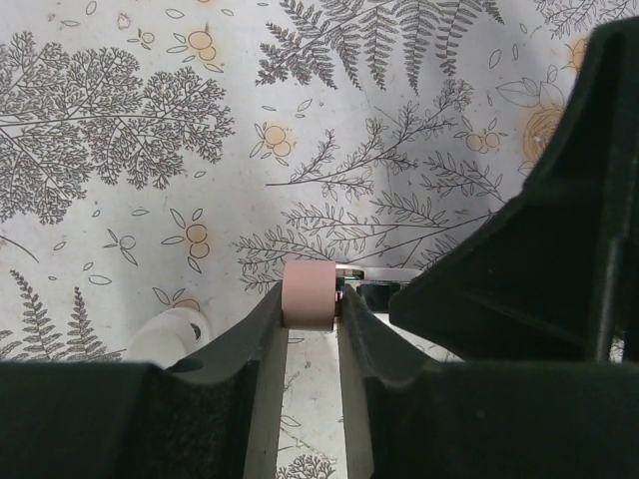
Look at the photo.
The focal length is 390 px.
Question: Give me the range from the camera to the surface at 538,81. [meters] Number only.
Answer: 0.213

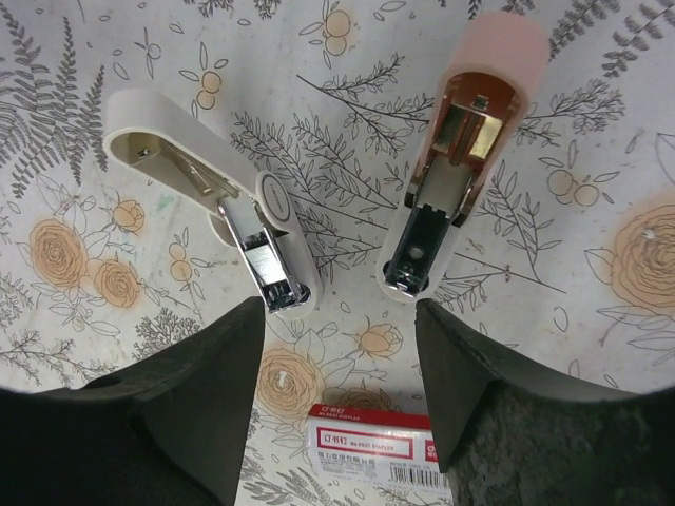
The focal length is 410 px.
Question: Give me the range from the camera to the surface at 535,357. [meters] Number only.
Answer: 0.171

